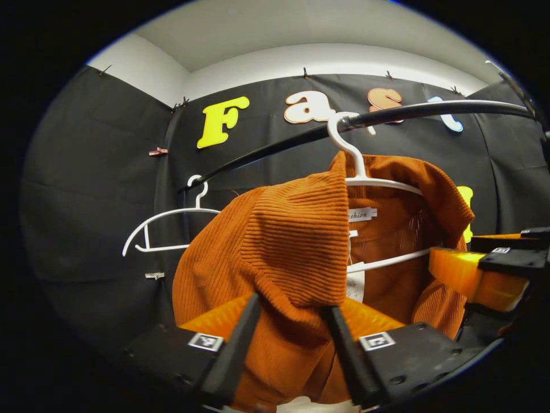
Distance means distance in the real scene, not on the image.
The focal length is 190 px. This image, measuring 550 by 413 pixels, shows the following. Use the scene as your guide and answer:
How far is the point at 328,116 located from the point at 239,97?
0.52 metres

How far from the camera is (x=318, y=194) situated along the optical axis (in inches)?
4.78

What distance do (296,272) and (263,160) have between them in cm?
70.2

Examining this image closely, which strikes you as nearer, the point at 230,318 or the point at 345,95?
the point at 230,318

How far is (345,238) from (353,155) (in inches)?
4.10

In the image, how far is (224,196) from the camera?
79.2 cm

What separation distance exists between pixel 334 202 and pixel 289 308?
90mm

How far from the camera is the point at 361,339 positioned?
5.6cm

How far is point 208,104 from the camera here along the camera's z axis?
0.90 m

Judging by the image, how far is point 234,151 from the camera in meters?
0.80

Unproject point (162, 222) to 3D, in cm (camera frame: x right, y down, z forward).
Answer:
(-59.7, 9.0, 84.0)

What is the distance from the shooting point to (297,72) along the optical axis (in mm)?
807

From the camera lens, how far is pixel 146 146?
79.5 cm

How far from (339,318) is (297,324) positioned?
4.0 cm

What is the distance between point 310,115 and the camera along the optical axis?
0.73m

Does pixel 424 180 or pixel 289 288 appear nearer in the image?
pixel 289 288

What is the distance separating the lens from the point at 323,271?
0.354 ft

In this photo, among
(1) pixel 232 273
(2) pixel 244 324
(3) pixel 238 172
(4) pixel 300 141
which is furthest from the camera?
(3) pixel 238 172

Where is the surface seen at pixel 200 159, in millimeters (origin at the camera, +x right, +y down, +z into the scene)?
(-378, -266, 845)

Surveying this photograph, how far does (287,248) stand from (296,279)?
26 millimetres

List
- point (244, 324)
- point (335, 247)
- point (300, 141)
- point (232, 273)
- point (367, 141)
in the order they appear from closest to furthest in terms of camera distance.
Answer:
point (244, 324)
point (335, 247)
point (232, 273)
point (300, 141)
point (367, 141)

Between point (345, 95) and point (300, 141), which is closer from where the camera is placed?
point (300, 141)

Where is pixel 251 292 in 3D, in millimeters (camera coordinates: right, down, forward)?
(-19, 72, 123)
